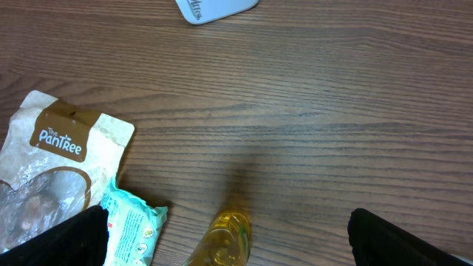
> From the camera, which is not to the left of the other, the teal packet at (135,221) or the bottle at (222,250)?
the bottle
> Suppose the bottle at (222,250) and the brown snack pouch were shifted, keeping their distances from the camera, so it looked straight through both. Which would be at the back, the brown snack pouch or the bottle at (222,250)?
the brown snack pouch
> To push the teal packet at (135,221) aside, should the gripper travel along the right or left part of the frame?
left
> If a sideways scanning beam hits the bottle at (222,250) after the brown snack pouch, is it travelling toward the right or left?
right
> If a gradient fades the image to black at its top edge, which of the teal packet at (135,221) or the brown snack pouch would be dimmed more?
the brown snack pouch
> Which of the brown snack pouch or the bottle at (222,250) could the wrist camera touch with a longer straight move?
the brown snack pouch
